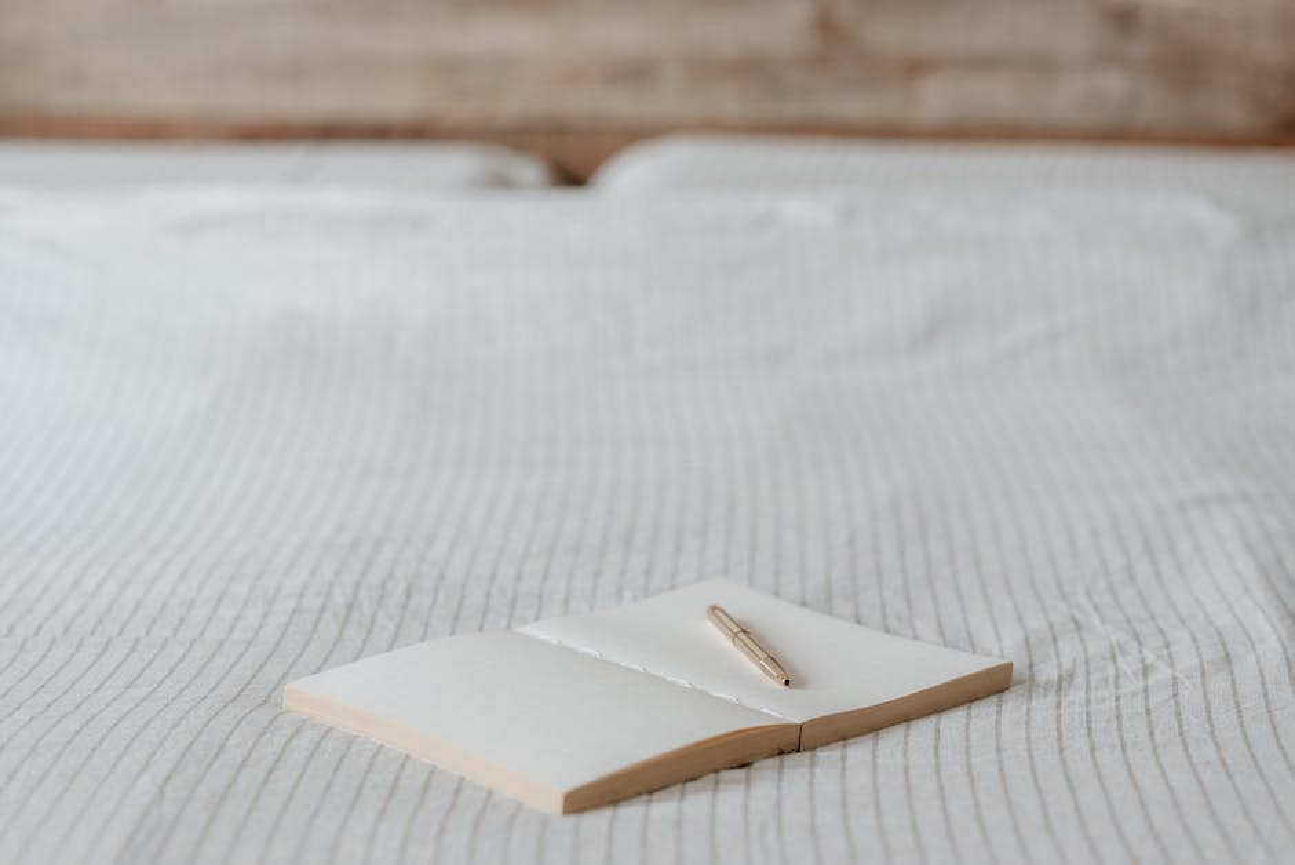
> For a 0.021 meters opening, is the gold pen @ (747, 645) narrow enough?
Yes.
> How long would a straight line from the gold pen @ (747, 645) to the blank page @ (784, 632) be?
0.049 meters.
